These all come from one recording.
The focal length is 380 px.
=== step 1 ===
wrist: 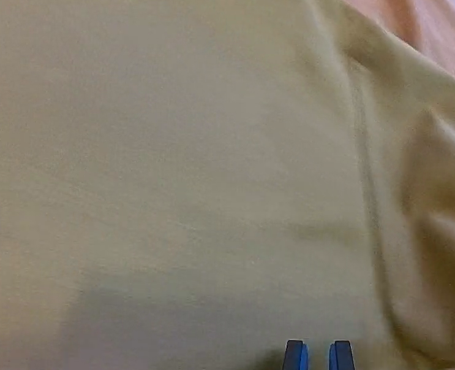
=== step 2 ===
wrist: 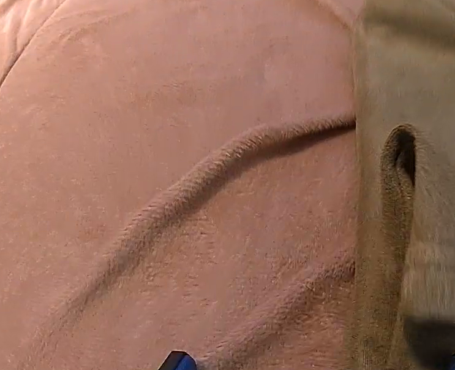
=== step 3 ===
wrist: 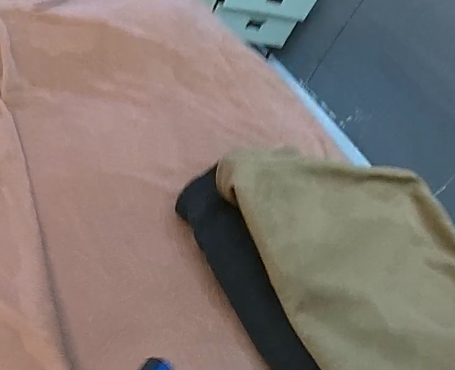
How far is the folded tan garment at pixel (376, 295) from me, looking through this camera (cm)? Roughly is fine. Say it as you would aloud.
twenty-seven centimetres

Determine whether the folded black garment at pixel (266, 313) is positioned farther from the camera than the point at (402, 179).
nope

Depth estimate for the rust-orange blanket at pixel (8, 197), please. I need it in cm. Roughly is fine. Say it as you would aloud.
twenty-seven centimetres

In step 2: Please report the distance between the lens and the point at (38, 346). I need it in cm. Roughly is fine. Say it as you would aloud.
thirteen centimetres

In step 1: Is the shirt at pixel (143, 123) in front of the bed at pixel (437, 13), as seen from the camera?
yep

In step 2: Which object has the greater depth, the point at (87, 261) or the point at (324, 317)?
the point at (87, 261)

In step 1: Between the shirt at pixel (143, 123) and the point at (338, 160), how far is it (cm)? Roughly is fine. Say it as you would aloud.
eight centimetres

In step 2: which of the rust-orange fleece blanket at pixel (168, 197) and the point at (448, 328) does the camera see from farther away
the rust-orange fleece blanket at pixel (168, 197)

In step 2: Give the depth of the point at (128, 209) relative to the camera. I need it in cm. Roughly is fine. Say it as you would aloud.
fifteen centimetres

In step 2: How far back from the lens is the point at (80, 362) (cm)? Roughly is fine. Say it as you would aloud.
twelve centimetres

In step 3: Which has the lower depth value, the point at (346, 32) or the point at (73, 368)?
the point at (73, 368)

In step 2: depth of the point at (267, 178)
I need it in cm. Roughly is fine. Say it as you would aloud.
fifteen centimetres

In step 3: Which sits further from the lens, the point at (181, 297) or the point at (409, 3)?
the point at (409, 3)

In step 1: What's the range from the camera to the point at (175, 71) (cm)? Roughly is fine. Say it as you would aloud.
fifteen centimetres

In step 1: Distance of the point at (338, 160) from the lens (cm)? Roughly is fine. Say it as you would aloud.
sixteen centimetres

